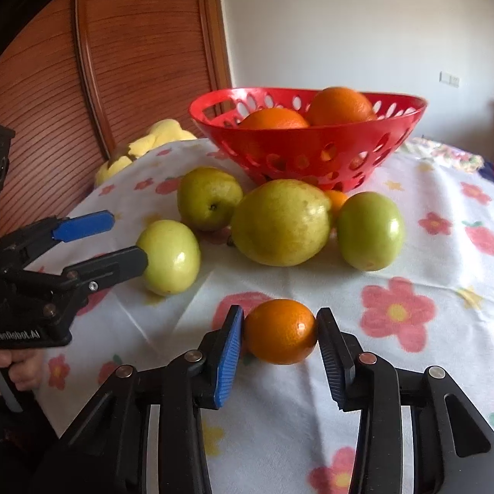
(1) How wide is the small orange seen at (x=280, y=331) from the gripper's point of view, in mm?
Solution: Approx. 35 millimeters
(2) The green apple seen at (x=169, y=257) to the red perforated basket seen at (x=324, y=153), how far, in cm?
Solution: Approx. 12.6 centimeters
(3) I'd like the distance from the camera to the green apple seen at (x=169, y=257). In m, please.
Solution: Approx. 0.135 meters
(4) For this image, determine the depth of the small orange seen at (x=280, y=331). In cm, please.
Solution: Approx. 10.1 centimeters
